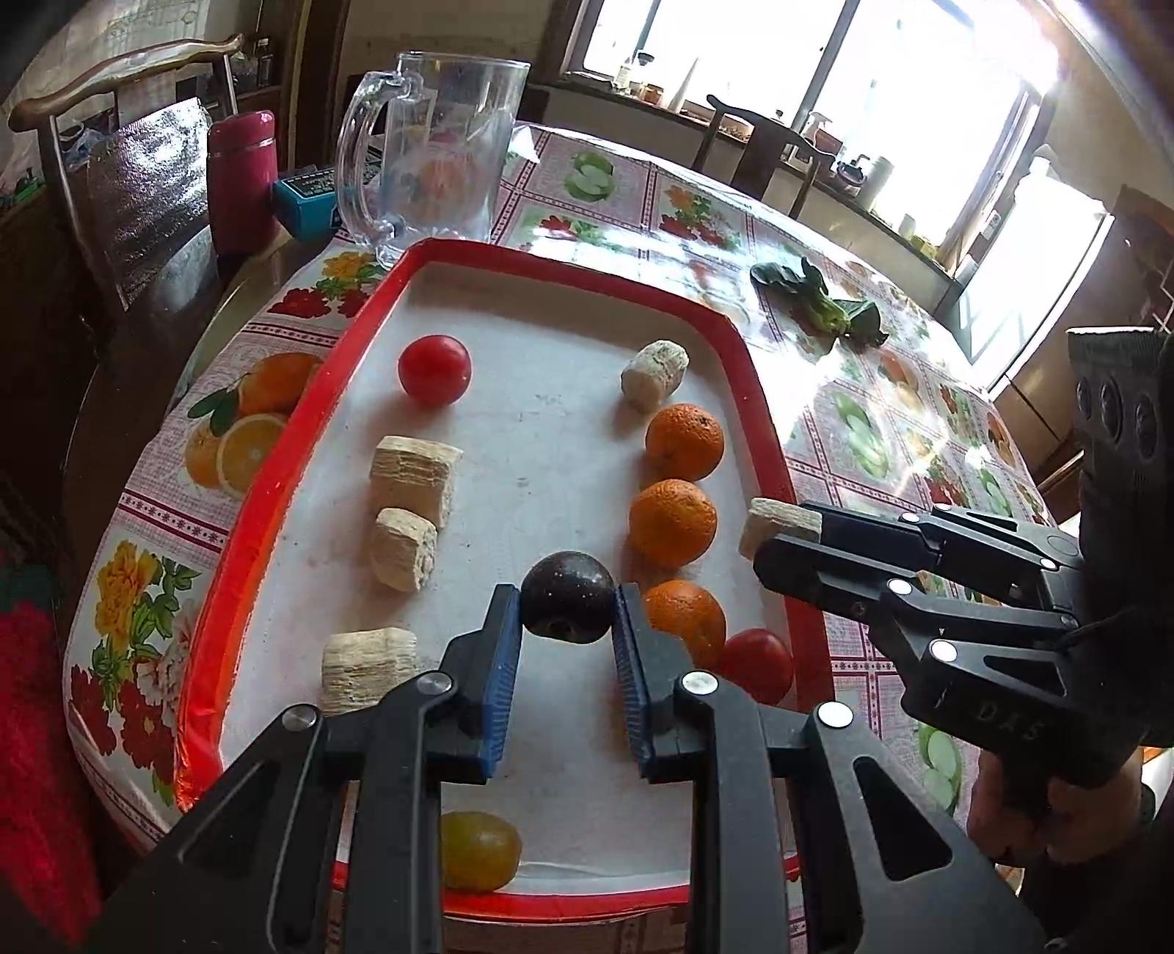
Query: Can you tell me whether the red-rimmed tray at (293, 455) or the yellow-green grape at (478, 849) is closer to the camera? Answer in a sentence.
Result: Of the red-rimmed tray at (293, 455) and the yellow-green grape at (478, 849), the lower depth value goes to the yellow-green grape.
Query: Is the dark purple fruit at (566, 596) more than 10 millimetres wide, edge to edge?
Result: yes
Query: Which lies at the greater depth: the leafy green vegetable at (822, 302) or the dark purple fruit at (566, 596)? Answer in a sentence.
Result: Depth comparison of the leafy green vegetable at (822, 302) and the dark purple fruit at (566, 596): the farther is the leafy green vegetable.
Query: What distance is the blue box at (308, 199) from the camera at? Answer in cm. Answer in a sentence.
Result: In camera coordinates, the blue box at (308, 199) has a depth of 24.5 centimetres.
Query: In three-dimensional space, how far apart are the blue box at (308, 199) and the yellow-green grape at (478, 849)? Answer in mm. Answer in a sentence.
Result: As the crow flies, the blue box at (308, 199) to the yellow-green grape at (478, 849) is 379 millimetres.
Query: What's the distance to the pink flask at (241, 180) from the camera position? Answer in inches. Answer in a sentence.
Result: The range from the camera to the pink flask at (241, 180) is 9.3 inches.
